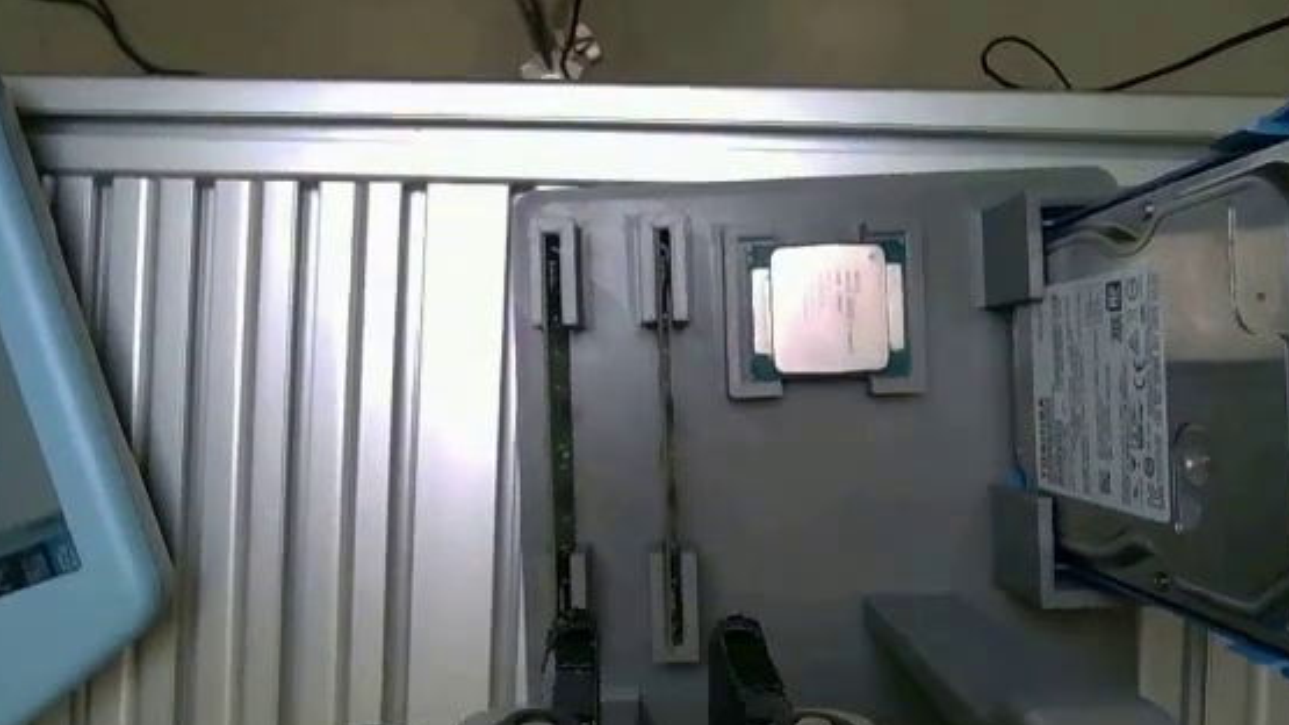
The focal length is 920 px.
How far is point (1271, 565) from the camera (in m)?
0.177
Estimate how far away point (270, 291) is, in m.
0.330
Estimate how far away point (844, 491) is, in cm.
31.1
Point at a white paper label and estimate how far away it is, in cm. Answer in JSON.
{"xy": [1097, 326], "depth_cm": 24.3}
